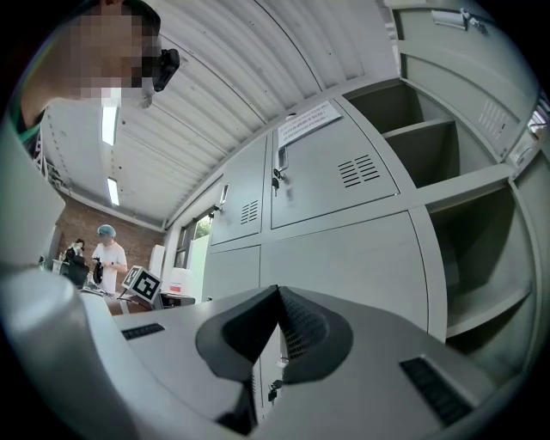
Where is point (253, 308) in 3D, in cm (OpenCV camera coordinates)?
(-1.6, 5.7, 7.7)

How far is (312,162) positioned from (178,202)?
354.8 cm

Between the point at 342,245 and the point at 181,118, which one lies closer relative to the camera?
the point at 342,245

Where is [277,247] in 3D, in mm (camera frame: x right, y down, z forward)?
(-2, 53, 271)

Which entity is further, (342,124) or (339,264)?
(342,124)

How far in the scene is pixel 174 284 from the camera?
119.0 centimetres

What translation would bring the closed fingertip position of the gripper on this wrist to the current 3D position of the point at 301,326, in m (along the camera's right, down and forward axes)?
(0.022, 0.013, -0.037)

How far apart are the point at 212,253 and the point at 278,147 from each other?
0.43m

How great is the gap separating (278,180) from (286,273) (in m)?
0.24

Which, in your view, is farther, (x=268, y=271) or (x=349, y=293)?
(x=268, y=271)

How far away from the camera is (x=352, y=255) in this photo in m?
0.18

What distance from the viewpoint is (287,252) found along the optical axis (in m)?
0.25

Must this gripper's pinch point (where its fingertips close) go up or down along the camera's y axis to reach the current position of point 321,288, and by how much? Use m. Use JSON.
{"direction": "down", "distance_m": 0.052}

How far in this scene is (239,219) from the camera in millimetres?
390

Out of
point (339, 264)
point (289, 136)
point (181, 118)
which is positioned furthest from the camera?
point (181, 118)

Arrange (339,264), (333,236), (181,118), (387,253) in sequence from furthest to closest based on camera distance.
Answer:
1. (181,118)
2. (333,236)
3. (339,264)
4. (387,253)

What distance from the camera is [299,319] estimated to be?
73 mm

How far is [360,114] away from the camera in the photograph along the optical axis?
0.25 meters

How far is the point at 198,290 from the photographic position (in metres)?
1.94

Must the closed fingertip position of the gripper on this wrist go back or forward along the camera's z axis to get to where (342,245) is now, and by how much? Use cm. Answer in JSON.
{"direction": "forward", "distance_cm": 8.9}

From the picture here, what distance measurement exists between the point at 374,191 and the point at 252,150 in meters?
0.49

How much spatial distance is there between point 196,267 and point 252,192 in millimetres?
2526

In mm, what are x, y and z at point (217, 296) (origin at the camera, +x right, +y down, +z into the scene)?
(-180, 218, 339)

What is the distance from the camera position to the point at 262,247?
29.5 centimetres

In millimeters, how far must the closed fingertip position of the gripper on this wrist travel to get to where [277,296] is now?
12

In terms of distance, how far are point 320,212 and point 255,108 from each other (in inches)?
62.56

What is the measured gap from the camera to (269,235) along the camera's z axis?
0.972ft
